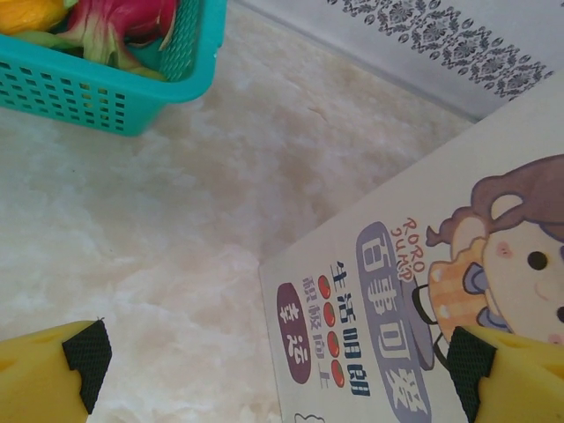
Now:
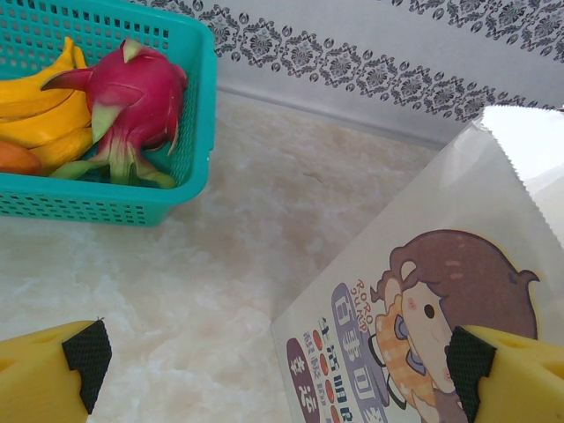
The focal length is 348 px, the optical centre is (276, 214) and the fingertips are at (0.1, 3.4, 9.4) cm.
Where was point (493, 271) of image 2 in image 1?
out of view
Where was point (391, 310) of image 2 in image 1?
[462, 257]
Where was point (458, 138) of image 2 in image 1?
out of view
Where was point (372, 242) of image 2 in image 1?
[441, 172]
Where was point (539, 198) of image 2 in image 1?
out of view
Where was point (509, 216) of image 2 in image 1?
out of view
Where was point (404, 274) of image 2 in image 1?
[498, 212]
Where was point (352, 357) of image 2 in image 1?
[380, 309]
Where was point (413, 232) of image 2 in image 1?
[525, 156]
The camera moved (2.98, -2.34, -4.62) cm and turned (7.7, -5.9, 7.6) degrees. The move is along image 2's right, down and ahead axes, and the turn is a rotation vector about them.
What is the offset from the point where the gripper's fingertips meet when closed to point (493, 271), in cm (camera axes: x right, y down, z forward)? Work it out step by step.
In image 1: out of view, so can't triangulate
Depth ≈ 11.6 cm
Right of the camera = (x − centre x) × depth ÷ focal length = (493 − 276) × 11.6 ÷ 348 = 7.2 cm
Down from the camera = (y − centre y) × depth ÷ focal length = (271 − 214) × 11.6 ÷ 348 = 1.9 cm
From the fingertips = (right, down, depth) − fingertips = (7.2, 1.9, 11.6) − (0.1, 3.4, 9.4) = (7.1, -1.5, 2.2) cm
Between the fingers? no
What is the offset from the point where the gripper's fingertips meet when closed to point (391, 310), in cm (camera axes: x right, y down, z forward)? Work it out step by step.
In image 1: (462, 257)
Lens distortion: small
Without the rotation = (462, 257) rotated by (-7.7, 5.9, -7.6) degrees = (524, 280)
Shift in x = 524 − 391 = 133 px
Pixels from centre = 524 − 276 = 248 px
Depth = (focal length × move right − pixels from centre × move ahead) ÷ shift = (348 × 2.98 − 248 × (-4.62)) ÷ 133 = (1037.04 − (-1145.76)) ÷ 133 = 2182.8 ÷ 133 = 16.4 cm
Right of the camera = (x − centre x) × depth ÷ focal length = (391 − 276) × 16.4 ÷ 348 = 5.4 cm
Down from the camera = (y − centre y) × depth ÷ focal length = (310 − 214) × 16.4 ÷ 348 = 4.5 cm
From the fingertips = (right, down, depth) − fingertips = (5.4, 4.5, 16.4) − (0.1, 3.4, 9.4) = (5.3, 1.1, 7.0) cm
Between the fingers? no
